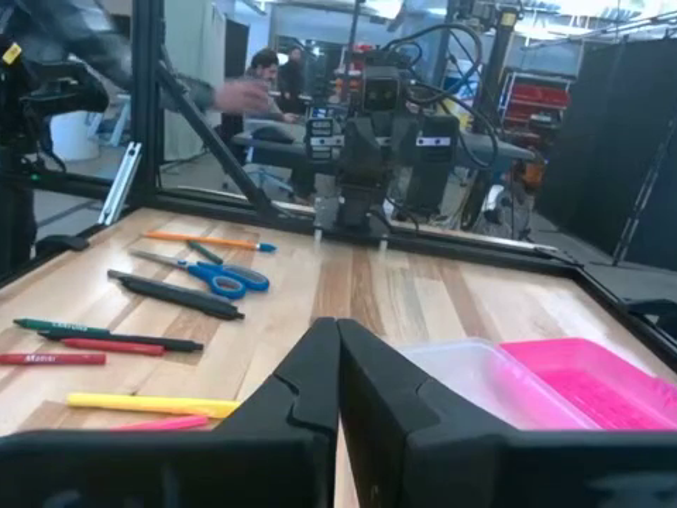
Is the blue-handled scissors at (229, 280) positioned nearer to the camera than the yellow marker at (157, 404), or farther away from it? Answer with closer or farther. farther
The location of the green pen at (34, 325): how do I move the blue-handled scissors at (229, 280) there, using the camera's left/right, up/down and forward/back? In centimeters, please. 15.8 centimeters to the left / 3.4 centimeters down / 13.4 centimeters back
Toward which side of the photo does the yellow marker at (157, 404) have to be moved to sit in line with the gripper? right
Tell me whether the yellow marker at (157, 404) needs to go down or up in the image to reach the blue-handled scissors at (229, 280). up
